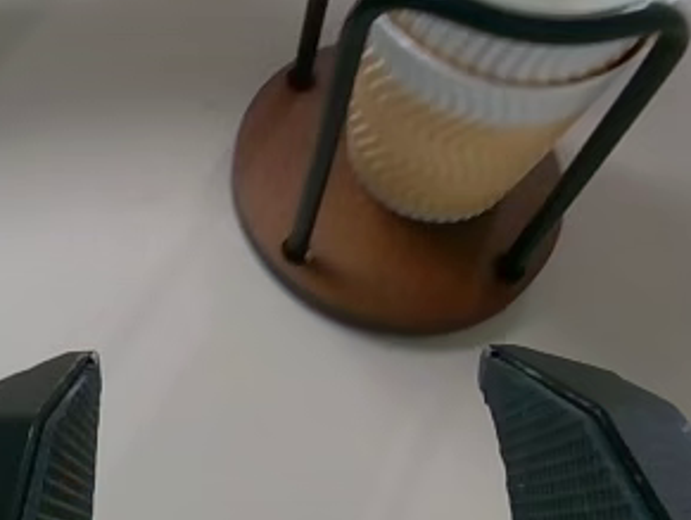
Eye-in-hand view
Input: dist the spot at (575, 112) to the spot at (340, 492)? Measure in metres. Round it.
Output: About 0.12 m
Input: Not the pixel distance, the real one: how far is the spot at (200, 98) from the spot at (511, 91)? Measure in metres. Round it.
Output: About 0.13 m
Input: Find the distance between the spot at (340, 492) and the camera. Measure in metres. Round it.
Output: About 0.27 m
Input: How far away does the spot at (511, 91) sit from the point where this was shot? Measure in metres. Round it.
Output: About 0.22 m
Input: What depth does the camera see the spot at (326, 343) at? Measure in metres. Round it.
Output: About 0.29 m
Input: camera to the spot at (317, 89) distance pls
Measure in metres. Round it.
Output: About 0.31 m
Input: What's the depth to the spot at (98, 195)? Measure in metres. Round it.
Output: About 0.29 m
